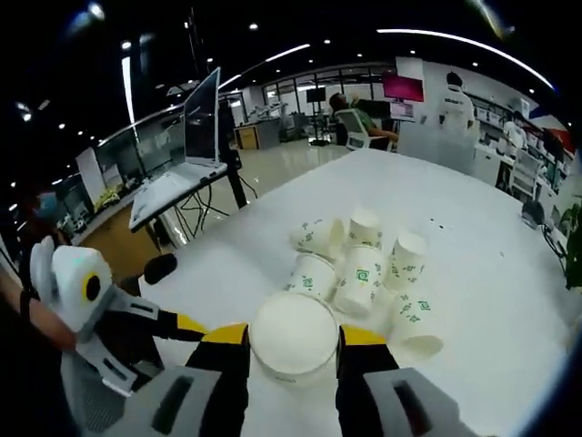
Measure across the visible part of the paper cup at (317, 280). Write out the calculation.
Actual size ≈ 6.0 cm
Edges: (294, 270), (333, 287)
Size in the image = sqrt((333 - 294)^2 + (287 - 270)^2) = 43 px
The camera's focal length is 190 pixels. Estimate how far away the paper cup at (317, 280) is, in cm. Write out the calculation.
Depth = focal length * actual size / size in the image = 190 * 6.0 / 43 = 26.5 cm
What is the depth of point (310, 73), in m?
4.024
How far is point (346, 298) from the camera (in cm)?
22.9
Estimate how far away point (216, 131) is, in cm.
34.6
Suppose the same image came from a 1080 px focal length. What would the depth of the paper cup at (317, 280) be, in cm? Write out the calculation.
Depth = focal length * actual size / size in the image = 1080 * 6.0 / 43 = 150.7 cm
